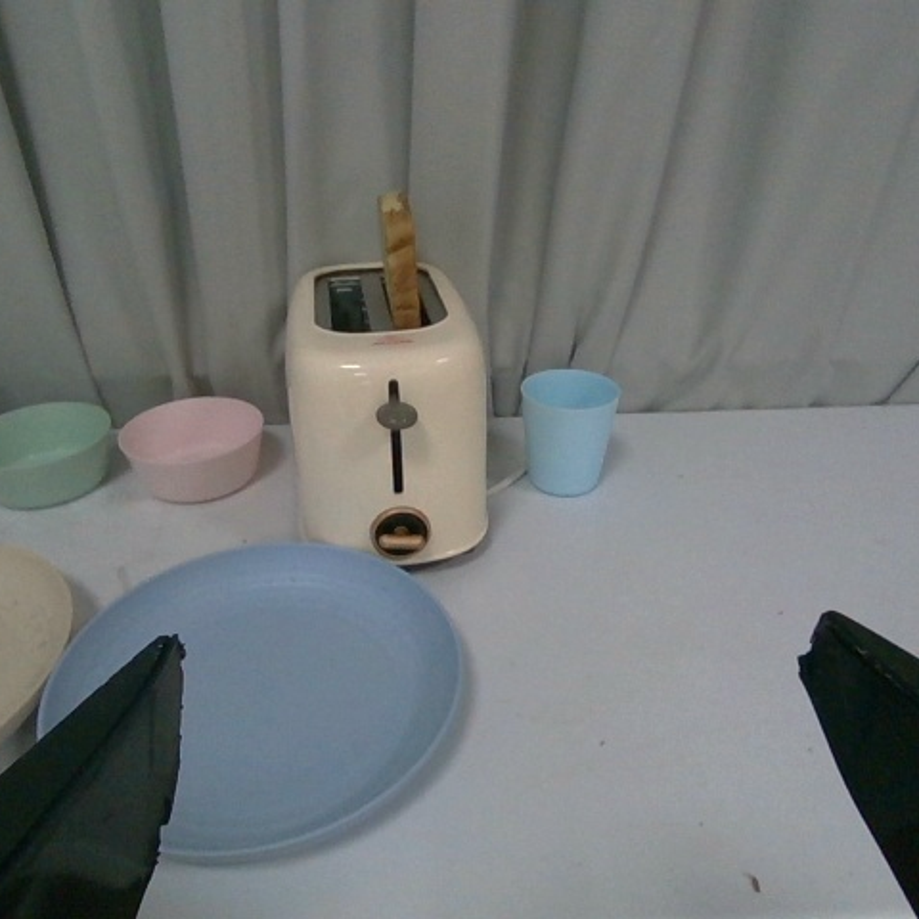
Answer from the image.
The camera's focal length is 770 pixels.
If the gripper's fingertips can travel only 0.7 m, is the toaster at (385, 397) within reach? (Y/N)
Y
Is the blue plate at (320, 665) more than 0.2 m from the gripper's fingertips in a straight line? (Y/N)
Y
